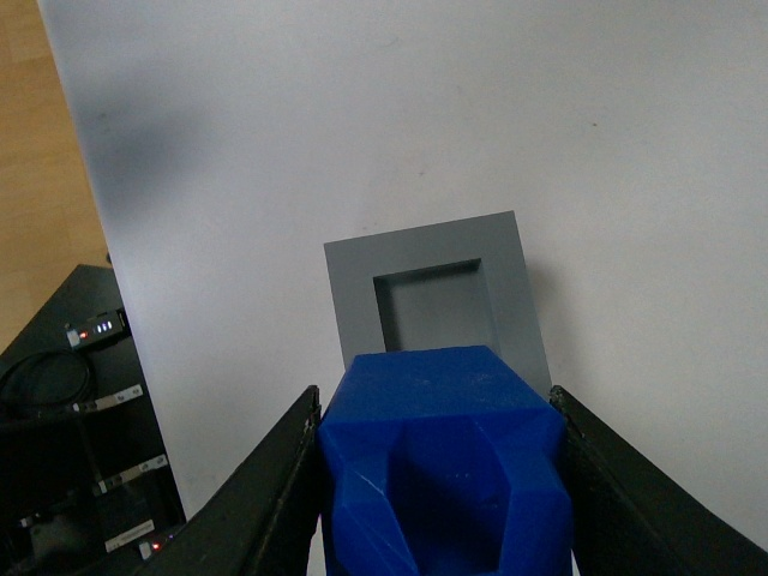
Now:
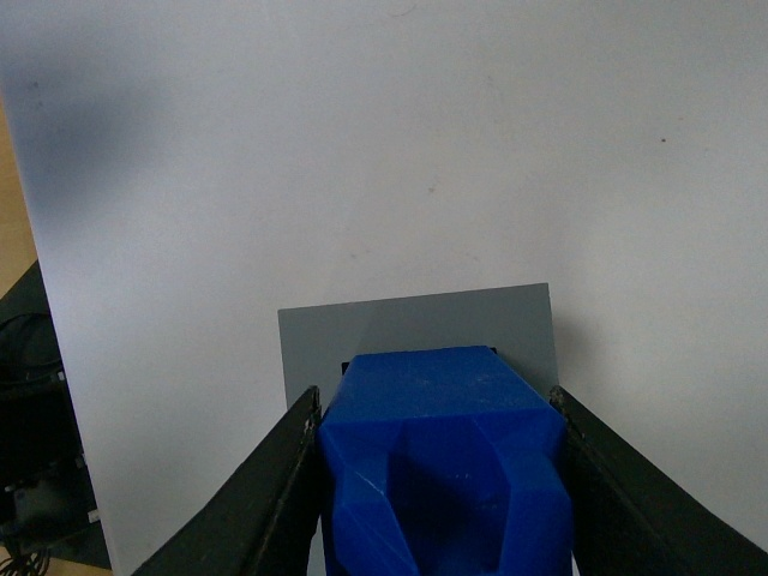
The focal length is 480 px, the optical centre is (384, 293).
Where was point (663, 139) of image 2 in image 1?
[594, 124]
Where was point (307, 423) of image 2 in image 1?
on the gripper
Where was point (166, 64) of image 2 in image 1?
[206, 92]
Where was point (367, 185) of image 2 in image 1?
[372, 173]
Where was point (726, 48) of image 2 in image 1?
[632, 56]
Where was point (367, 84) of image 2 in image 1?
[365, 98]
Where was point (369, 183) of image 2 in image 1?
[372, 171]
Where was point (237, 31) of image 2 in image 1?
[261, 65]
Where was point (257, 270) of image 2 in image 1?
[289, 244]
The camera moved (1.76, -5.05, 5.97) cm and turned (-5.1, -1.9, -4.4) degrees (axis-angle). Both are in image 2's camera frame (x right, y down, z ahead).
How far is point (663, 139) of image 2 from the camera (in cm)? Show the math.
Match in image 1: (594, 124)
Lens distortion: small
Without the rotation = (594, 124) rotated by (5.1, 1.9, 4.4) degrees = (636, 90)
Disparity in y = 90 - 139 = -49 px
Pixels from centre = 90 - 293 = -203 px
Depth = (focal length * move down - pixels from centre * move ahead) / disparity = (480 * (-5.05) - (-203) * 5.97) / (-49) = (-2424 - (-1211.91)) / (-49) = -1212.09 / (-49) = 24.7 cm
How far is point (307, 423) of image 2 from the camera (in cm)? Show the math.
Match in image 1: it moves with the camera, so can't triangulate
Depth: about 8.3 cm
